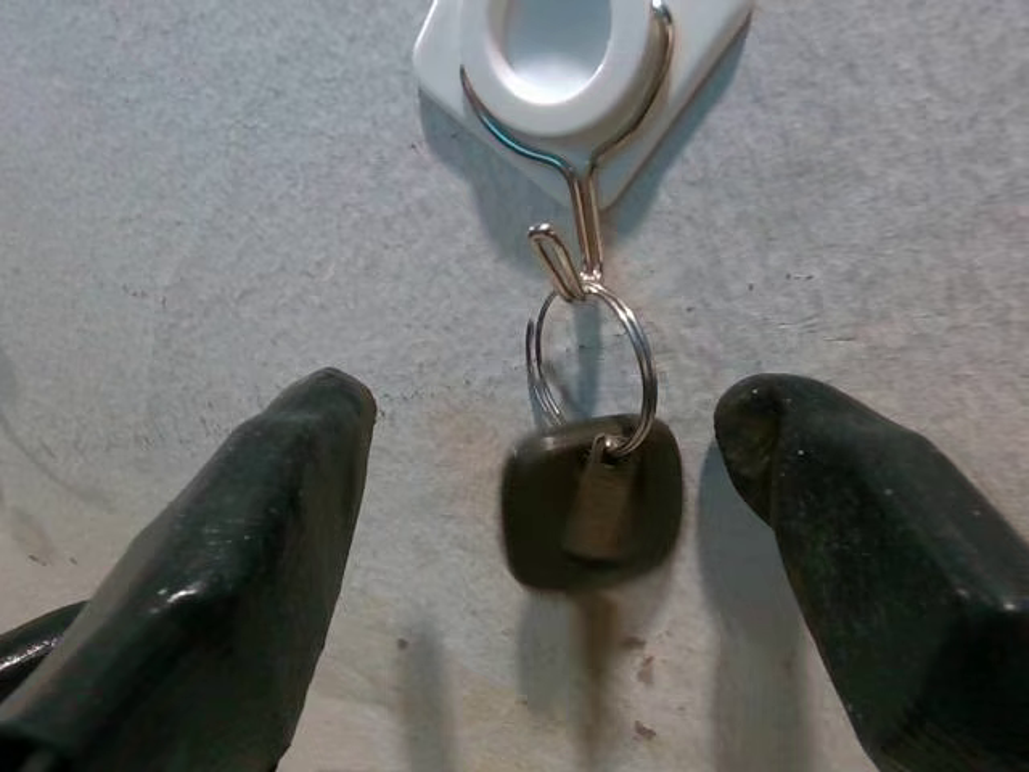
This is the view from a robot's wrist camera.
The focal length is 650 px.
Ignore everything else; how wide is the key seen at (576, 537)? Edge to edge, the key seen at (576, 537) spans 3.2 centimeters.
